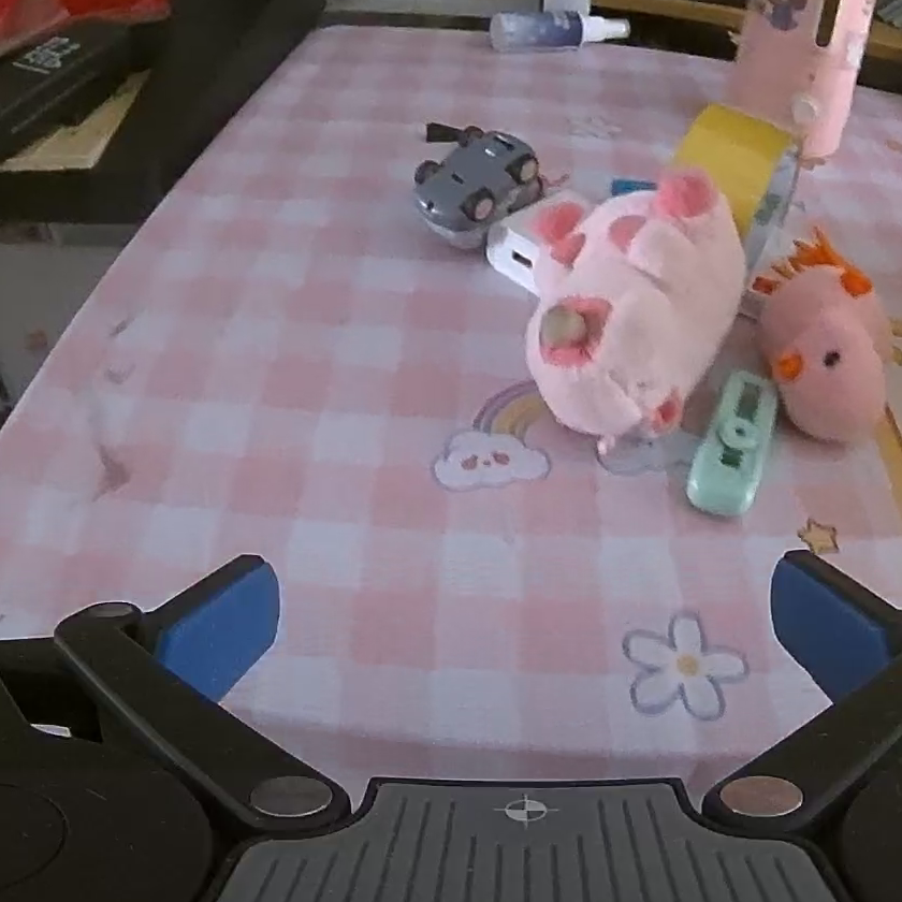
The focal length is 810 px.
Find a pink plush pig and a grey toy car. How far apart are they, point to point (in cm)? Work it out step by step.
Pink plush pig: pixel (634, 315), depth ≈ 26.7 cm
Grey toy car: pixel (474, 180), depth ≈ 36.2 cm
Difference in the image plane ≈ 9.1 cm
Depth difference = 36.2 - 26.7 = 9.5 cm
Distance = sqrt(difference in the image plane^2 + depth difference^2) = sqrt(9.1^2 + 9.5^2) = 13.2 cm
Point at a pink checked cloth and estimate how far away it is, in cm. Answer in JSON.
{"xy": [270, 379], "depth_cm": 31.3}
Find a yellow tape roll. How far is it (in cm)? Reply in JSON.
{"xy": [729, 158], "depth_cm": 32.7}
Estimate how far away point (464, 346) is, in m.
0.34
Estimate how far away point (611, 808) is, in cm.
5.9
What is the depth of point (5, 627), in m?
0.21
